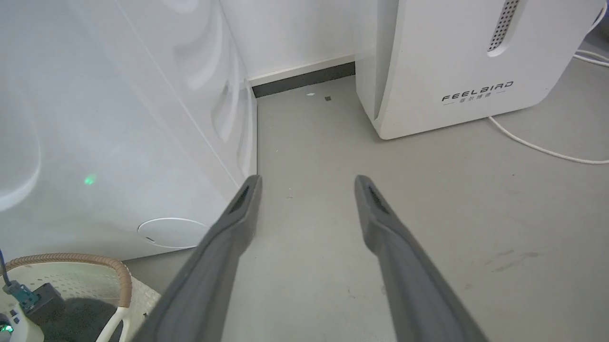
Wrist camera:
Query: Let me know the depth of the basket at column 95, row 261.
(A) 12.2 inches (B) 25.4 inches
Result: (A)
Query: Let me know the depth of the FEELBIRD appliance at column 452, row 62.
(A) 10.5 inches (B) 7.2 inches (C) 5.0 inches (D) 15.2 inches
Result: (D)
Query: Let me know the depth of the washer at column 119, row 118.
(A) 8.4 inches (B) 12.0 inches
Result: (A)
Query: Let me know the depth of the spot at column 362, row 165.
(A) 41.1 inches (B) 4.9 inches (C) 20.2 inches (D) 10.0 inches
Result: (C)
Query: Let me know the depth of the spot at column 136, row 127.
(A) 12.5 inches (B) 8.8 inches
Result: (B)
